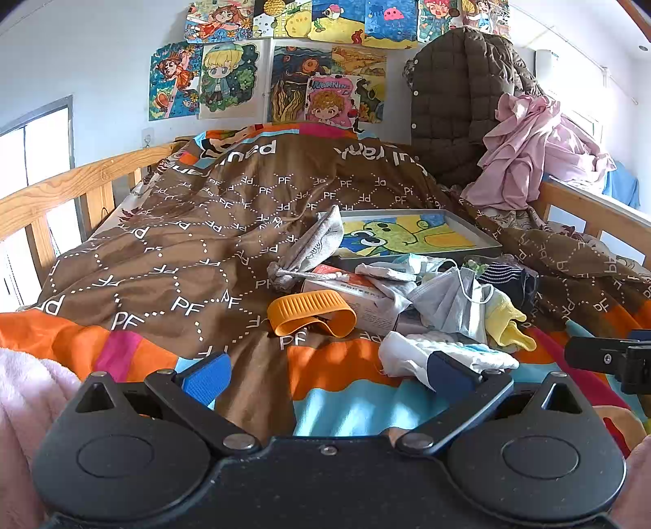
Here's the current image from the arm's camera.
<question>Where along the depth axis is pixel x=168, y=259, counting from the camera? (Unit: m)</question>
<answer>~0.348 m</answer>
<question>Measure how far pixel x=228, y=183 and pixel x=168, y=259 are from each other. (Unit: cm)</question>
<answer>~42.3 cm</answer>
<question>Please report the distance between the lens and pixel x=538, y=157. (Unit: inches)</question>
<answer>~24.8 in</answer>
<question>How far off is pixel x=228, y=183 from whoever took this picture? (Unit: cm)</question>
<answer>~70.8 cm</answer>
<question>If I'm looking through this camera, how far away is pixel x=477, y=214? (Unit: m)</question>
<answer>~0.708 m</answer>
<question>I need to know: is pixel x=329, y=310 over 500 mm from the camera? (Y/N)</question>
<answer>N</answer>
